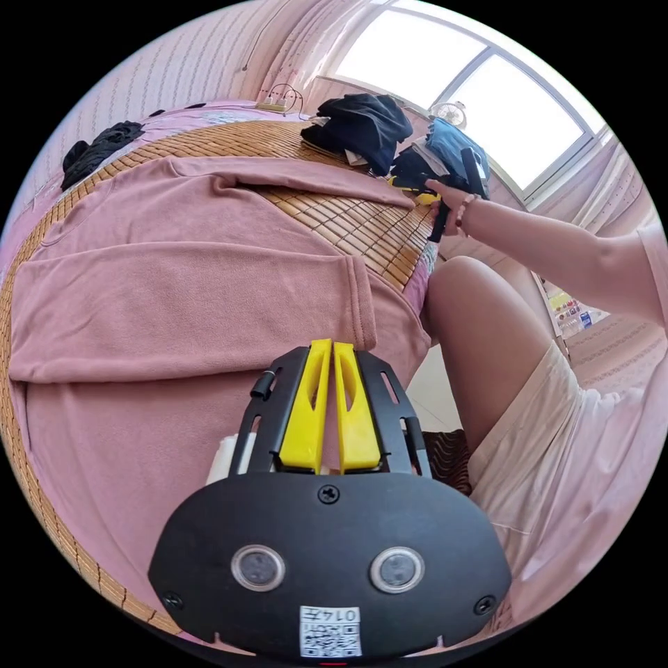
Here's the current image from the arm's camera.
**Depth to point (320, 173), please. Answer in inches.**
13.1 in

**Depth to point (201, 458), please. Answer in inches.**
4.1 in

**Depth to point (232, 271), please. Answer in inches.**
6.5 in

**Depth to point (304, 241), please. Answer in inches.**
8.6 in

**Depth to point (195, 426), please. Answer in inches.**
4.5 in

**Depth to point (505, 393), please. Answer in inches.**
7.9 in

